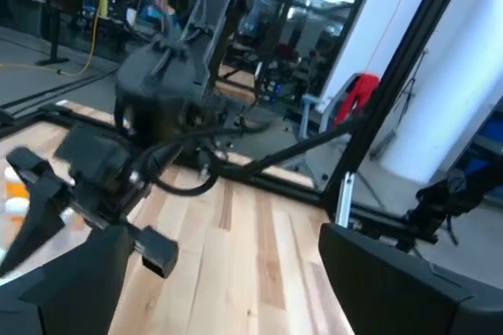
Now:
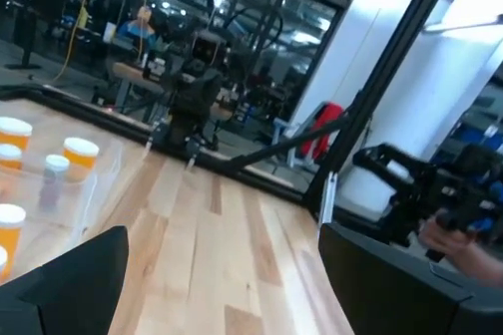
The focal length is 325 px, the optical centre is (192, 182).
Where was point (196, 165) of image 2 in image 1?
[208, 173]
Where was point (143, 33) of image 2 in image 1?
[164, 15]
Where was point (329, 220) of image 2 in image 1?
[346, 223]
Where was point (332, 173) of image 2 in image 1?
[349, 174]
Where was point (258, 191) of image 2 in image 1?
[273, 196]
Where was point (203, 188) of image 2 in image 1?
[213, 201]
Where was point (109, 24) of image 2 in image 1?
[129, 10]
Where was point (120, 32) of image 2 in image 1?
[141, 17]
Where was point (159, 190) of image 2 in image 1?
[168, 211]
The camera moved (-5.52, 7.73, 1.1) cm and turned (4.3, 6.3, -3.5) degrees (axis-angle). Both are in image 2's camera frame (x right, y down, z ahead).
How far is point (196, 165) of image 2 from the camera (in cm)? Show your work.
Match in image 1: (208, 173)
Lens distortion: small
Corrected for the turn = (208, 173) rotated by (-4.3, -6.3, 3.5) degrees = (172, 197)
Disparity in y = 197 - 165 = 32 px
Pixels from centre = 197 - 182 = 15 px
Depth = (focal length * move down - pixels from centre * move ahead) / disparity = (325 * 7.73 - 15 * 1.1) / 32 = (2512.25 - 16.5) / 32 = 2495.75 / 32 = 78.0 cm
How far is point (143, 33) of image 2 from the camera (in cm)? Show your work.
Match in image 1: (164, 15)
Lens distortion: small
Corrected for the turn = (164, 15) rotated by (-4.3, -6.3, 3.5) degrees = (139, 40)
Disparity in y = 40 - 33 = 7 px, too small to triangulate
Estimated depth: about 358.3 cm
